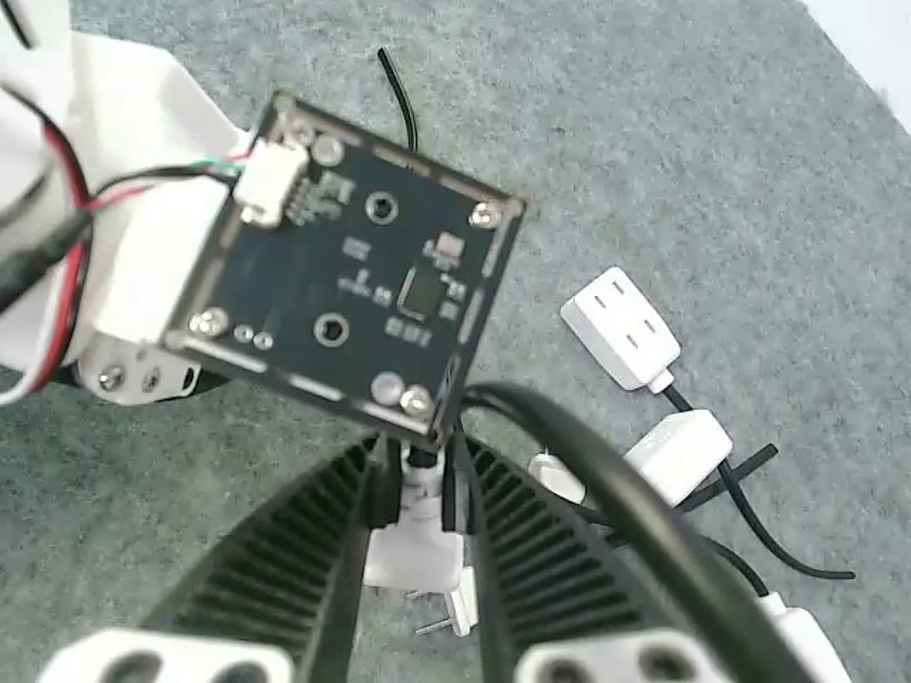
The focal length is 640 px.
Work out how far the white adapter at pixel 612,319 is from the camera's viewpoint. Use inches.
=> 10.8 inches
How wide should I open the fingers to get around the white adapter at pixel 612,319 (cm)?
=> 3.4 centimeters
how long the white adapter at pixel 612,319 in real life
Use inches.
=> 2.2 inches
